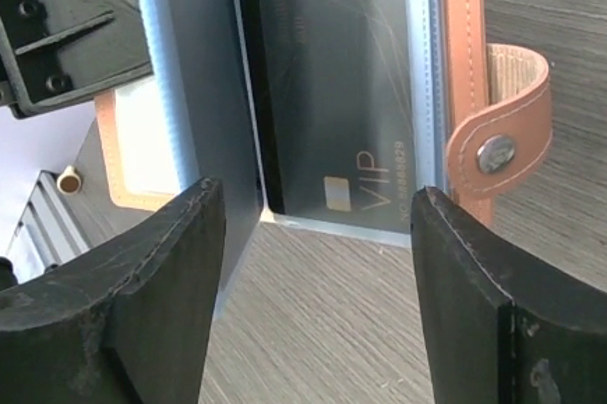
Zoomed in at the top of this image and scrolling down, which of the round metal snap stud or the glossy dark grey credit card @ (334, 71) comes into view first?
the glossy dark grey credit card
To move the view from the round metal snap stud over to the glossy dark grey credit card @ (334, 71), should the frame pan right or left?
left
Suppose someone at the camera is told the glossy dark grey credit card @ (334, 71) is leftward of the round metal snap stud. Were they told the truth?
yes
